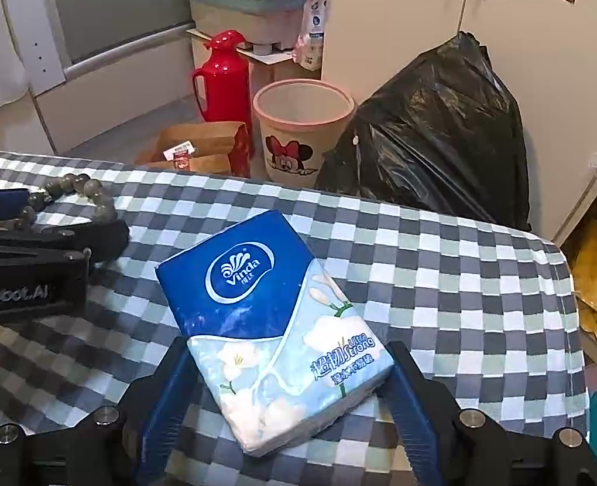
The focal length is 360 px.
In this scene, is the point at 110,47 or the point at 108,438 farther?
the point at 110,47

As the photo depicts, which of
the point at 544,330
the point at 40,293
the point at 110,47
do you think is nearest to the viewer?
the point at 40,293

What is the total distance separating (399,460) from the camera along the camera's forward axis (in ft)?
0.343

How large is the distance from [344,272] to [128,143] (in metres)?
1.158

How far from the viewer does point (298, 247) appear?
0.125 meters

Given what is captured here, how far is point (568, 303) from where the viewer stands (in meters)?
0.131

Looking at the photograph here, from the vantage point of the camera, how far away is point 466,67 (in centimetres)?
48.0

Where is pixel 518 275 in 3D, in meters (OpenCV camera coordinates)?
(0.102, 0.014, 0.146)

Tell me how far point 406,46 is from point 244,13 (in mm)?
441

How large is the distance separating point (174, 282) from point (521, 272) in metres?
0.150

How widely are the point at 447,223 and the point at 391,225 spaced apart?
2.9cm

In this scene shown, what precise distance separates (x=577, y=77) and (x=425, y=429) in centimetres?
60.3

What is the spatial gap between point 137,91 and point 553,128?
124.5 centimetres

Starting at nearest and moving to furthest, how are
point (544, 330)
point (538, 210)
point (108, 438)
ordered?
point (108, 438) → point (544, 330) → point (538, 210)

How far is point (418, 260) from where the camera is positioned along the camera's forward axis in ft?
0.510

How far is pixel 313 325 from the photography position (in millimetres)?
107

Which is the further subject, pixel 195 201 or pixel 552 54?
pixel 552 54

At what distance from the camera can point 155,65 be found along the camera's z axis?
110.0cm

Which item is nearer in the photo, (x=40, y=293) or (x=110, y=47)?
(x=40, y=293)

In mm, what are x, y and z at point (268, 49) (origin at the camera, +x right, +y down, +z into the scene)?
(-78, -518, 872)

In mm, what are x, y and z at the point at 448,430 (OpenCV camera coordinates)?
(35, 43, 71)

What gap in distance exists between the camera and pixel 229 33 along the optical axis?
0.763 meters

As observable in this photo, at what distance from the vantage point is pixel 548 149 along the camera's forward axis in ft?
1.660
